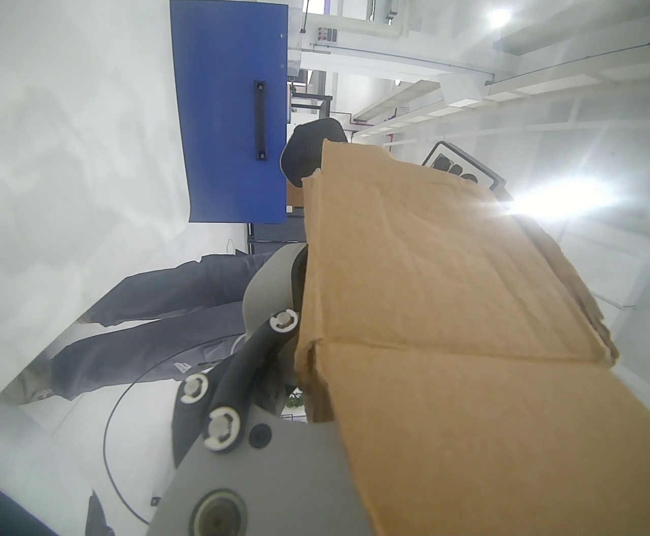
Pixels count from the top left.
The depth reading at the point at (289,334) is 0.079 meters.
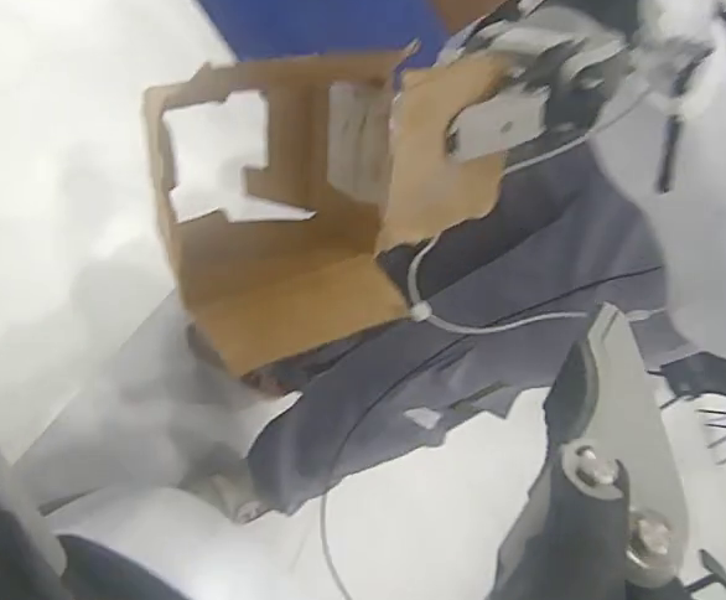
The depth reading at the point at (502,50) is 0.298 meters.
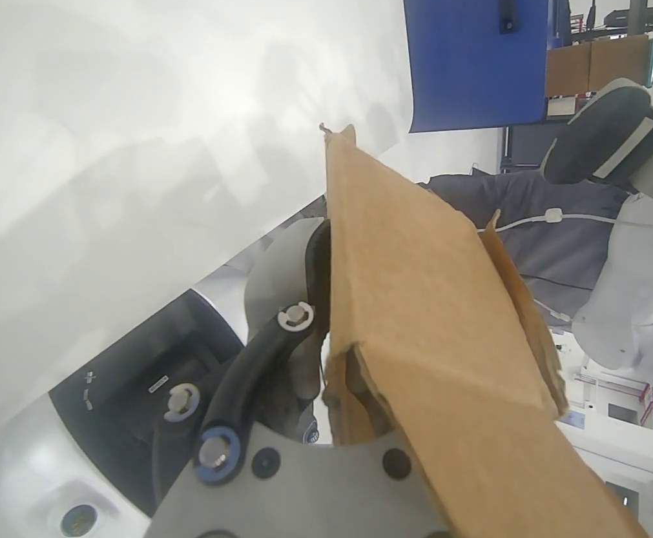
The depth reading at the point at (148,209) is 0.202 meters.
